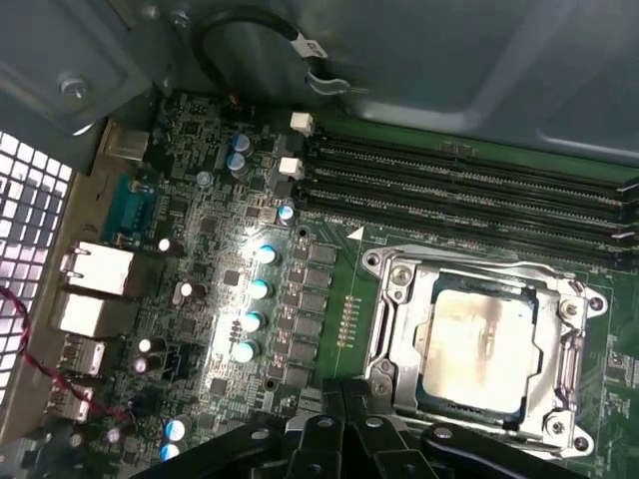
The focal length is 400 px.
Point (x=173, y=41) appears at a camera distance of 14.4 centimeters.
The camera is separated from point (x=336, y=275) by 17.2 centimeters.
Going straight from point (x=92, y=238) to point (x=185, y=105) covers 7.7 centimeters.
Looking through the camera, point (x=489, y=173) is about 17.4 centimeters away.
